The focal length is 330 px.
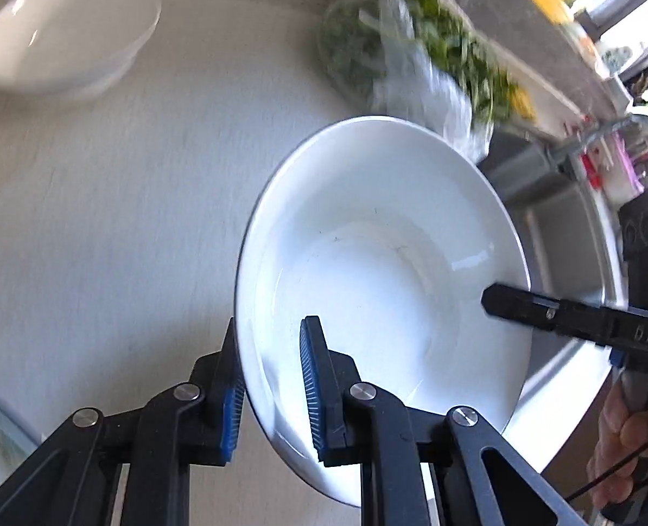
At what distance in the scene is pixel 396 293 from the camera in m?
0.168

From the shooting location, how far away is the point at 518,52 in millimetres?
440

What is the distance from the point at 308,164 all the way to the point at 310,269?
0.168 feet

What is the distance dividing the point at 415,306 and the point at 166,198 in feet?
0.550

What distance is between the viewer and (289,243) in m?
0.144

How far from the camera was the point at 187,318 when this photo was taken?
0.192m

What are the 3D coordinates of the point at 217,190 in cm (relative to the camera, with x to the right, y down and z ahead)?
(-7.3, -5.0, 22.0)

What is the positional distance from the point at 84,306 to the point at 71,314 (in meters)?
0.010

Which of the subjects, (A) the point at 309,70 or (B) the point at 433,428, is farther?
(A) the point at 309,70

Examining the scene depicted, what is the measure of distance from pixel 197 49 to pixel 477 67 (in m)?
0.276

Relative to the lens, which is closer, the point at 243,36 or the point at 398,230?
the point at 398,230

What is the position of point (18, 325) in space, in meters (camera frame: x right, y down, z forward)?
(-0.180, 0.041, 0.136)

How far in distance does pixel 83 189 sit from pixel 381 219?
18.6 centimetres

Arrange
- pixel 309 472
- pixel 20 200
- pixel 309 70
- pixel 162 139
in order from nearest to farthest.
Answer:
pixel 309 472 → pixel 20 200 → pixel 162 139 → pixel 309 70

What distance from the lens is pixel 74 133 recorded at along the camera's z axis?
0.569 ft

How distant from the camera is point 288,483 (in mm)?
196

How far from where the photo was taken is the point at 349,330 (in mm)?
153

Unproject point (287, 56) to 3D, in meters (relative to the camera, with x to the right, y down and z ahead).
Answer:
(-0.030, -0.201, 0.282)

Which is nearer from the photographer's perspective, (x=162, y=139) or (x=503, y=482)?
(x=503, y=482)

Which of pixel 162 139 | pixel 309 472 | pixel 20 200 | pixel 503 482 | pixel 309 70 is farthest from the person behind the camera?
pixel 309 70

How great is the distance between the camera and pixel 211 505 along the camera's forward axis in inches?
6.62

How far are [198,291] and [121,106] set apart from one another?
0.151 metres

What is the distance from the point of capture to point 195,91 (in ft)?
0.744
